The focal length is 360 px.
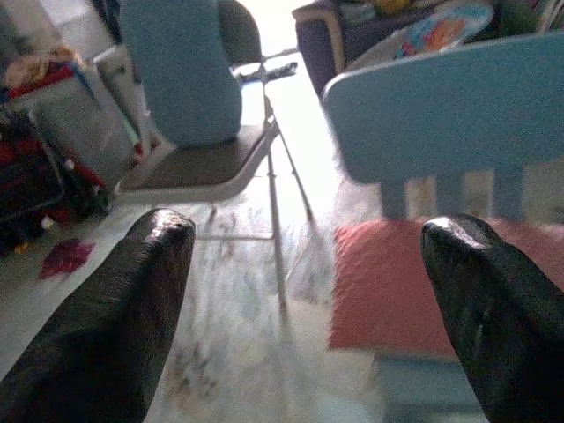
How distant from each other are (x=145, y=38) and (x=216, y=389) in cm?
89.8

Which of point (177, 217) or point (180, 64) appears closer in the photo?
point (177, 217)

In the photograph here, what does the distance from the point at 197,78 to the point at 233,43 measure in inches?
5.02

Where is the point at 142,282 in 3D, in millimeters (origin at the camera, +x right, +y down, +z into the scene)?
(-27, 13, 68)

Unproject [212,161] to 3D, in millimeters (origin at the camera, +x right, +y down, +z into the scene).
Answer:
(-185, -129, 910)

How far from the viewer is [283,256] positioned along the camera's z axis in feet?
3.828

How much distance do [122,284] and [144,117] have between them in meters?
1.093

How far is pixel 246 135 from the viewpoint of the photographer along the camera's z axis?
97.9 cm

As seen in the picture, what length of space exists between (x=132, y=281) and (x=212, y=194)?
0.776m

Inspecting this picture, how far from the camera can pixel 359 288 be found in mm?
549

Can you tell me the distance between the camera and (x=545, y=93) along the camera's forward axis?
20.02 inches

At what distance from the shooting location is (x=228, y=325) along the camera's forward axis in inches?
40.03

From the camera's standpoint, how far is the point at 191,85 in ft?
3.000

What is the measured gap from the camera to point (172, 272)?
0.084 meters

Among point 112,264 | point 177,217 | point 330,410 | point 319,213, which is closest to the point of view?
point 112,264

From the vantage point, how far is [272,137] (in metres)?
0.976

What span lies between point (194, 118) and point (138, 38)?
0.240m

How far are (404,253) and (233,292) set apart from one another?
2.188 ft

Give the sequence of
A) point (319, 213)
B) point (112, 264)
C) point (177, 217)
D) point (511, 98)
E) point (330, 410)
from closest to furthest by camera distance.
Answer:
point (112, 264) → point (177, 217) → point (511, 98) → point (330, 410) → point (319, 213)

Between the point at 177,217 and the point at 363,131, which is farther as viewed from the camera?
the point at 363,131

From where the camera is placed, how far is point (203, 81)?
2.970 ft

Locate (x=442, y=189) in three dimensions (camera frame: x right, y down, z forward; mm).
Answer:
(258, -39, 594)

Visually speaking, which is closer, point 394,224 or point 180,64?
point 394,224
